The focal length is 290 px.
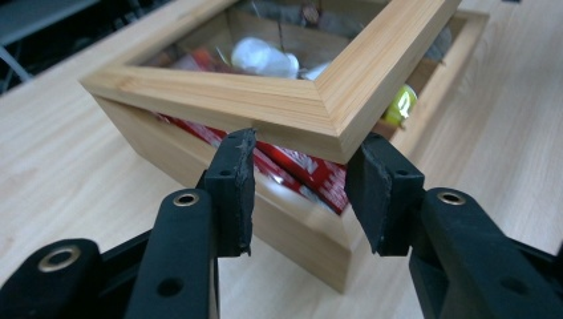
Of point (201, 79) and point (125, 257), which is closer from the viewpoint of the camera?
point (125, 257)

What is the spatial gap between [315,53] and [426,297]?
222mm

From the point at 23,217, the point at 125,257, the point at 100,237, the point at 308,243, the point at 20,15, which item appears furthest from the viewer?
the point at 20,15

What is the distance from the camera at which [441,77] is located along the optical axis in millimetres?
186

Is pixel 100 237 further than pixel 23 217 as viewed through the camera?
No

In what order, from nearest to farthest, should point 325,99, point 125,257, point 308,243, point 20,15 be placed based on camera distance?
point 125,257 < point 325,99 < point 308,243 < point 20,15

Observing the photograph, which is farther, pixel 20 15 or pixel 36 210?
pixel 20 15

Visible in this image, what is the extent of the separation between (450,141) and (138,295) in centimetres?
26.3

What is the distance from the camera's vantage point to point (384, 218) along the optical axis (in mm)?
80

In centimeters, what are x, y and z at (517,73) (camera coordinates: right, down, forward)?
(24.1, -8.7, 29.0)

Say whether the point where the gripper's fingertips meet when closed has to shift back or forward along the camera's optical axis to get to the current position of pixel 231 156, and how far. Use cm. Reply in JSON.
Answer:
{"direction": "back", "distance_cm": 2.5}

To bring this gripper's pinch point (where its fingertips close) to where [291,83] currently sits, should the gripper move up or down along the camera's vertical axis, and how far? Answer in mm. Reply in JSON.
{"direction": "up", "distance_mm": 40}

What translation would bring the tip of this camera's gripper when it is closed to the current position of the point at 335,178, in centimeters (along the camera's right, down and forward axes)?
(2.3, 0.6, 6.6)

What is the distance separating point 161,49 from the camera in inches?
9.82

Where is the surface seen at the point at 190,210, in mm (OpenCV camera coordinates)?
(-22, 13, 70)

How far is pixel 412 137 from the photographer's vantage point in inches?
6.26

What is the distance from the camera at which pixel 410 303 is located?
6.82 inches

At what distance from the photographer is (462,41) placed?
209mm

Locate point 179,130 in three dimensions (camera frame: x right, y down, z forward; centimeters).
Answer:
(-6.4, -1.8, 18.4)

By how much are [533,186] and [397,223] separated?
20.2 cm

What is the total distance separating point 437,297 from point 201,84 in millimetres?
145

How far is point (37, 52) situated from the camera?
5.644 ft

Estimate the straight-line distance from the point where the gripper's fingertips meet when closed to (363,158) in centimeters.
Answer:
2.6

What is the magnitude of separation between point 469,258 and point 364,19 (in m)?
0.242

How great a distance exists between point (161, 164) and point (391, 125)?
18.6cm

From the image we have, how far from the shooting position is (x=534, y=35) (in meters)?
0.328

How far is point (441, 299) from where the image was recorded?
6.6 cm
